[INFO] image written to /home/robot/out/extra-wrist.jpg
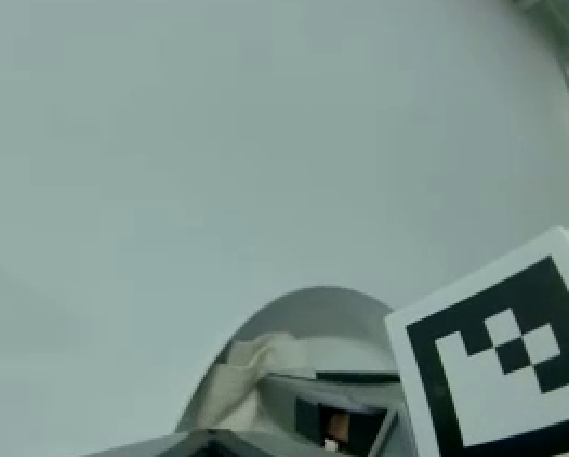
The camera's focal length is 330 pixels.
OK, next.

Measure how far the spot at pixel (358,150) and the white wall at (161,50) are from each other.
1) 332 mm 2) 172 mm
1)
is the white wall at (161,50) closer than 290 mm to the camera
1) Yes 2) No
2)
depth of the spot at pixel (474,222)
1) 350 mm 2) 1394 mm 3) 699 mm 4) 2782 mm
3)
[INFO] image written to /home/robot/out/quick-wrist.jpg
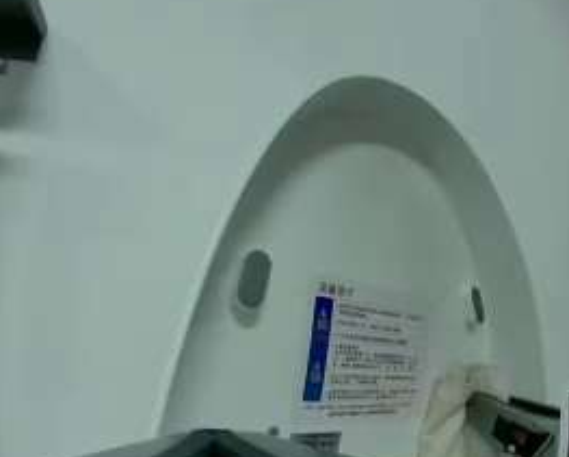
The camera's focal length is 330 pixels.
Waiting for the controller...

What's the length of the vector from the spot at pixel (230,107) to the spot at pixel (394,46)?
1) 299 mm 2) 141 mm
1)
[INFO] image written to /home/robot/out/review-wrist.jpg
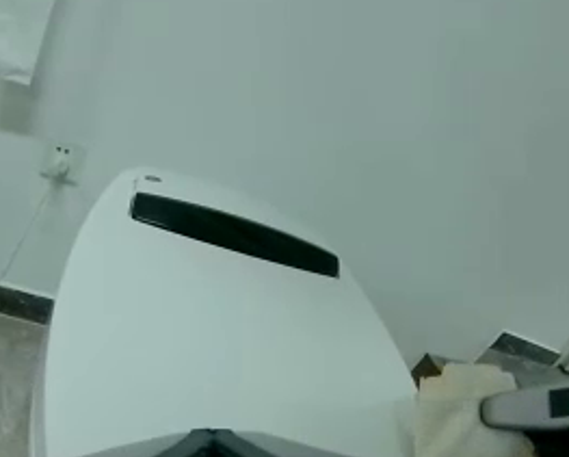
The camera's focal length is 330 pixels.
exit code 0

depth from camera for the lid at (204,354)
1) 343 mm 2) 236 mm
2)
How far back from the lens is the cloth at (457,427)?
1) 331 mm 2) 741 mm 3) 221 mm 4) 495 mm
3)
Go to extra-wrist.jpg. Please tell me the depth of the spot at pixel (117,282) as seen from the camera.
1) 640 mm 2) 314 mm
2)
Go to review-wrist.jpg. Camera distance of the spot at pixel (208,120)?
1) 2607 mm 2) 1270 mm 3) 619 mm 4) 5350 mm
3)
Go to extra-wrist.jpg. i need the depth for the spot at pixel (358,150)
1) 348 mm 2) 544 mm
2)
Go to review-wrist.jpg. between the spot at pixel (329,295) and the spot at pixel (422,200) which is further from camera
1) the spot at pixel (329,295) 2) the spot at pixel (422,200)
2)
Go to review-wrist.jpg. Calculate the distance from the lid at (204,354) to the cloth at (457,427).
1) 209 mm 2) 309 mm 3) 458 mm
1)
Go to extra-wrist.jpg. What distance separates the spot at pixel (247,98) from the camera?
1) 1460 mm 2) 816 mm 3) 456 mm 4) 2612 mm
3)
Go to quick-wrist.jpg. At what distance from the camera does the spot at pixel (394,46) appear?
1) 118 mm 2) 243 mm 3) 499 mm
3)
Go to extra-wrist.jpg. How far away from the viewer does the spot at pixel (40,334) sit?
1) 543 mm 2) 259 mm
2)
